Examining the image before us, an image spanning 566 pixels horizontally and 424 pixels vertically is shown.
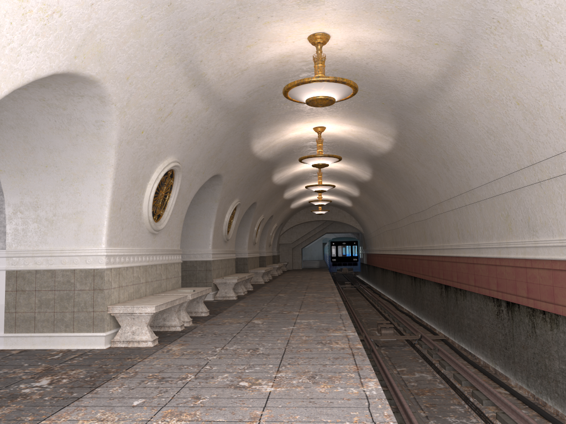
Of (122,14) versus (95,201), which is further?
(95,201)

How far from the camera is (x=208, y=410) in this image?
354 centimetres

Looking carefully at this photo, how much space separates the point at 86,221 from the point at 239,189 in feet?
23.6

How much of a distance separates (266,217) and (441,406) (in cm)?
1450

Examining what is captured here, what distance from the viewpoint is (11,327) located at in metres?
6.09

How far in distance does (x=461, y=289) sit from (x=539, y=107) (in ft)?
19.5

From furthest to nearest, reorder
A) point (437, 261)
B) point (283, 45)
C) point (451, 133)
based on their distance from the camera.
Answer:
1. point (437, 261)
2. point (451, 133)
3. point (283, 45)

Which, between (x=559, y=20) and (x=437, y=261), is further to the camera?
(x=437, y=261)

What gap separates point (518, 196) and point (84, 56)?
232 inches

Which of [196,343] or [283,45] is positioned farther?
[283,45]

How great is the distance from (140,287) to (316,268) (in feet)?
90.5

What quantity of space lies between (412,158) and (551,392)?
5766mm

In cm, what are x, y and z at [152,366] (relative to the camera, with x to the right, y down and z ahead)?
(-132, 157, 498)

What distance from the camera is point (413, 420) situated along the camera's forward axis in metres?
5.55

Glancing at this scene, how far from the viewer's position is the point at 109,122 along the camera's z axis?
18.2 feet

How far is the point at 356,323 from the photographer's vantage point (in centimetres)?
1394

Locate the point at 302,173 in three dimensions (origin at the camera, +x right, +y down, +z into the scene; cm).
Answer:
(68, -137, 1748)

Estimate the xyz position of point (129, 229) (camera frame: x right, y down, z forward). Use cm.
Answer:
(-214, 24, 681)

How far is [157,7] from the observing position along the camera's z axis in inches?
185

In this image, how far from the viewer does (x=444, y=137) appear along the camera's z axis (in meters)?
8.54

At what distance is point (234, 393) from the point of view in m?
3.94

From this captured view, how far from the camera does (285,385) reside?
4.16 meters

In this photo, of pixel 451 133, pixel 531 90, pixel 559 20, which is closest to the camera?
pixel 559 20
